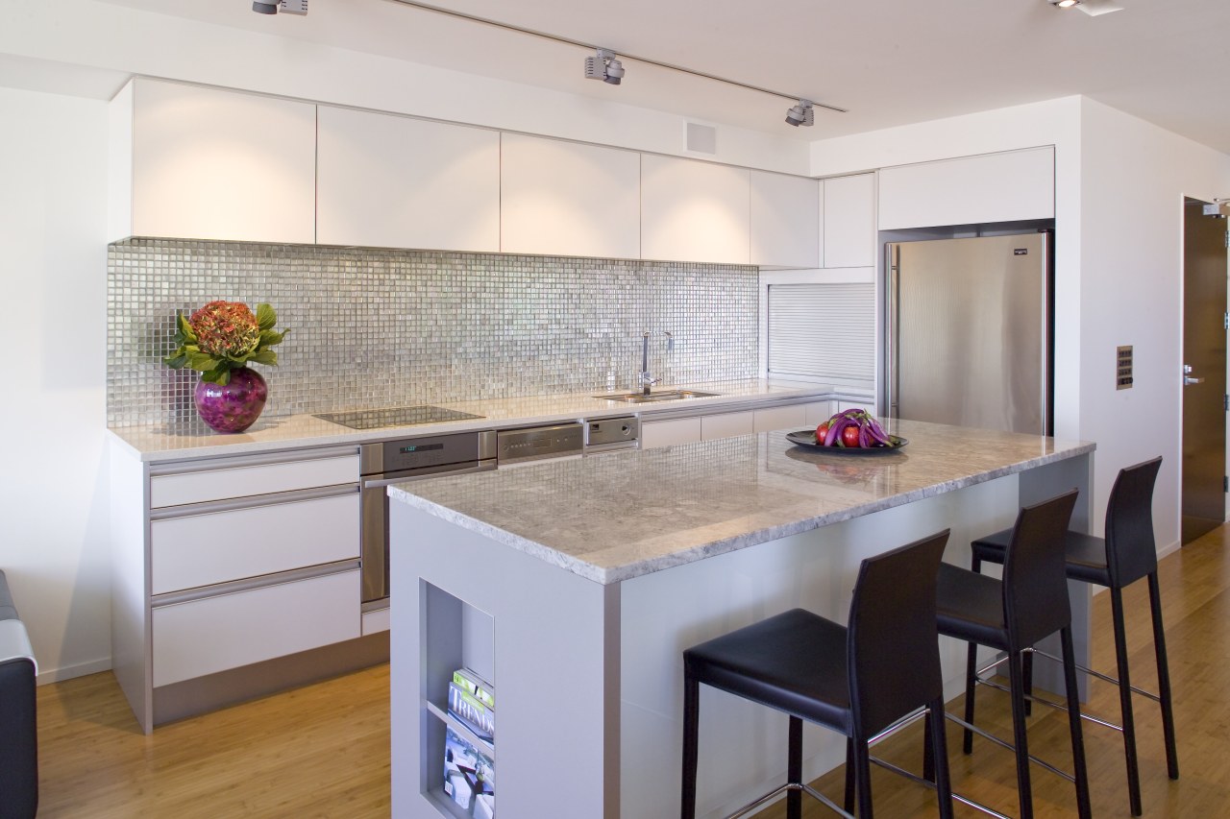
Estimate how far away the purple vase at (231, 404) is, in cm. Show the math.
Opposite edges: (194, 399), (267, 399)
True span ≈ 26.4 cm
Span in pixels = 267 - 194 = 73 px
Focal length ≈ 880 px
Distance = focal length × true span / span in pixels = 880 × 26.4 / 73 = 318.2 cm
